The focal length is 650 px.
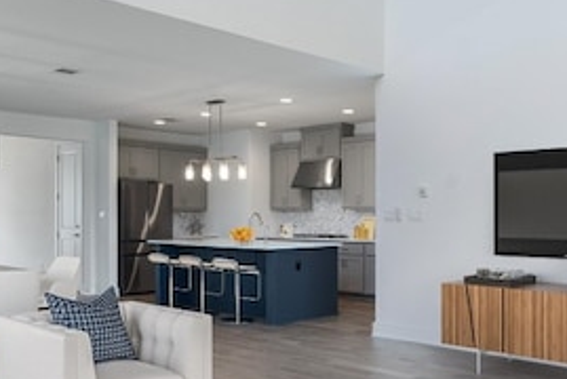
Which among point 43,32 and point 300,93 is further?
point 300,93

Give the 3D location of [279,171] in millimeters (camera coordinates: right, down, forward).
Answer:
(-35, -288, 11133)

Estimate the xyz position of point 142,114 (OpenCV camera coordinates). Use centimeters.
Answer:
(-193, -103, 935)

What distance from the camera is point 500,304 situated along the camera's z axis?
4841 mm

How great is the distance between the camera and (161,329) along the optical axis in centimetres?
363

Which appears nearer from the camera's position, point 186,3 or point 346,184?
point 186,3

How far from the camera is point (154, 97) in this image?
26.1ft

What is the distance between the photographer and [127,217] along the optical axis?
10.4 metres

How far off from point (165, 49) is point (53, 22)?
0.99 meters

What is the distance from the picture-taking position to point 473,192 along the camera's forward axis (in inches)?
227

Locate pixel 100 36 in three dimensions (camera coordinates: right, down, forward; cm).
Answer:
(-139, -117, 523)

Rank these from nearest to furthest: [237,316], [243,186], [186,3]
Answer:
[186,3]
[237,316]
[243,186]

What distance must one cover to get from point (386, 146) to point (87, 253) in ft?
17.6

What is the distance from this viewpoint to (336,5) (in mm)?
5941

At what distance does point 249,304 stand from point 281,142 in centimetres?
428

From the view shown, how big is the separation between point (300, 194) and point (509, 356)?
236 inches

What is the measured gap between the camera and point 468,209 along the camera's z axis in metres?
5.79

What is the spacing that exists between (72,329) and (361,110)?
647cm

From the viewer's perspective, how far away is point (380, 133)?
21.5 ft

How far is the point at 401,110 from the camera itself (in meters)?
6.37

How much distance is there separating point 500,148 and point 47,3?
371cm

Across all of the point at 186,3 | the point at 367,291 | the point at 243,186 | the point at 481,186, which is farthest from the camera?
the point at 243,186

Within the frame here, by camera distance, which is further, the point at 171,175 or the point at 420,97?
the point at 171,175
